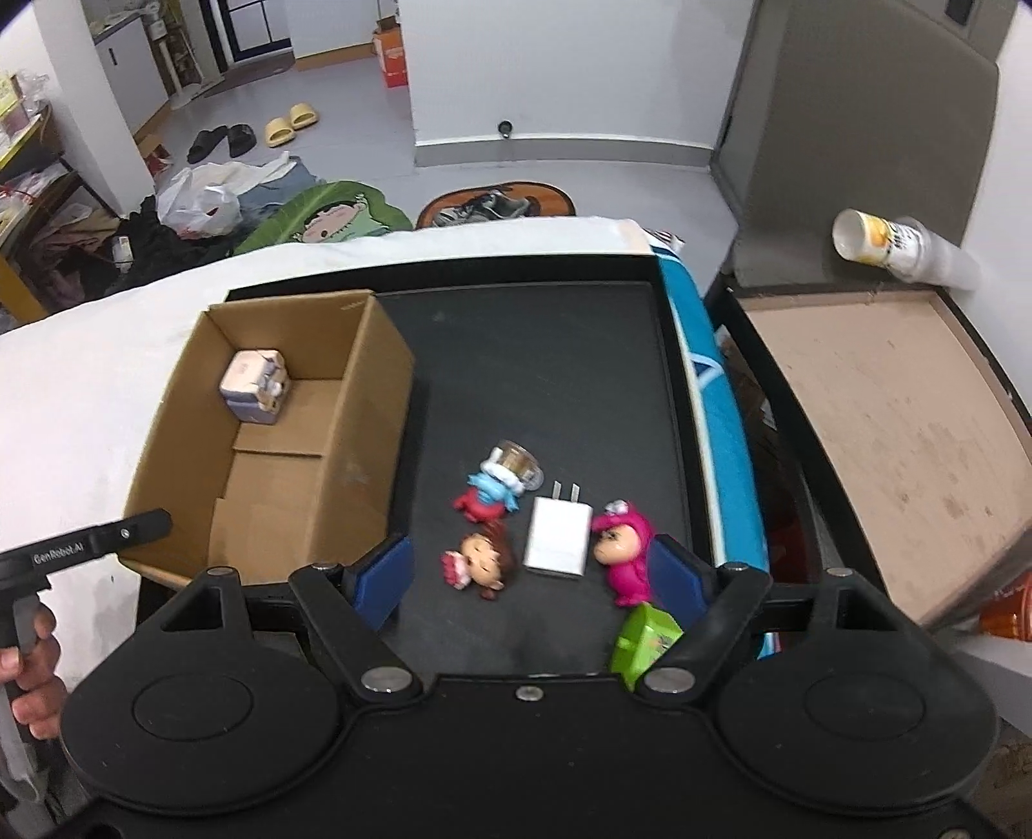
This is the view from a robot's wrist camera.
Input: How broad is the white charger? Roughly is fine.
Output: Roughly 0.04 meters.
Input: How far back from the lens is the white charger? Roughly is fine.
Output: About 0.31 meters.
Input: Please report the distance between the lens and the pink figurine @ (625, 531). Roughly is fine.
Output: It's 0.29 meters away.
